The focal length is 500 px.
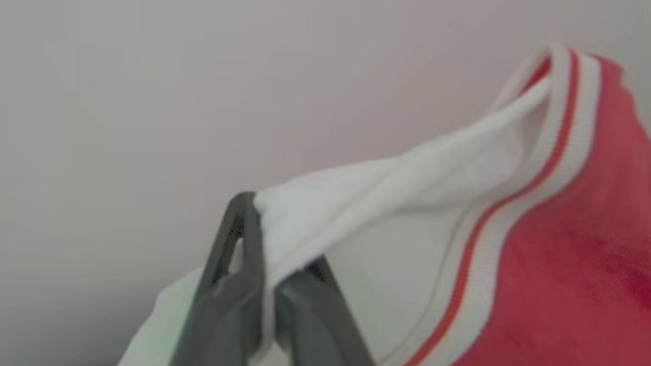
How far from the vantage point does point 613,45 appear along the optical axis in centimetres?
32.1

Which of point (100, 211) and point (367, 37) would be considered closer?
point (367, 37)

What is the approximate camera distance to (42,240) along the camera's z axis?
1.280 feet

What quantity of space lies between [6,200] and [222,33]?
223mm

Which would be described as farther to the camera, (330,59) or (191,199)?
(191,199)

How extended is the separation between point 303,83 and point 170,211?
15.6 centimetres

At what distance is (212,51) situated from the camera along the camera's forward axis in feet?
0.992

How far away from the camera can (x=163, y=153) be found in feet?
1.165

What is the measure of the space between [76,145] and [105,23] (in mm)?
104

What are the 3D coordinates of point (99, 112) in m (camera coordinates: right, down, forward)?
(-0.157, -0.048, 0.328)

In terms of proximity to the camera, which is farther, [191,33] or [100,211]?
[100,211]

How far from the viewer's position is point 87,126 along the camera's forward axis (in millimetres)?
334

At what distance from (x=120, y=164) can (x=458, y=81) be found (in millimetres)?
246

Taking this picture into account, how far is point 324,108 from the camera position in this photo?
33.8 centimetres

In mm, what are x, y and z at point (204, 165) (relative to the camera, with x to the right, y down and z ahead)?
(-91, -12, 366)

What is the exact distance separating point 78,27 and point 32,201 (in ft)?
0.519

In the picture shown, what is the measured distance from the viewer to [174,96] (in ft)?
1.060

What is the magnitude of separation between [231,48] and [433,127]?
0.493ft

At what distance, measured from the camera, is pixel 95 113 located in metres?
0.328

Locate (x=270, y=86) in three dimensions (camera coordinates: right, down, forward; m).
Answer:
(-0.036, -0.064, 0.323)

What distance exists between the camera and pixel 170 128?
13.42 inches
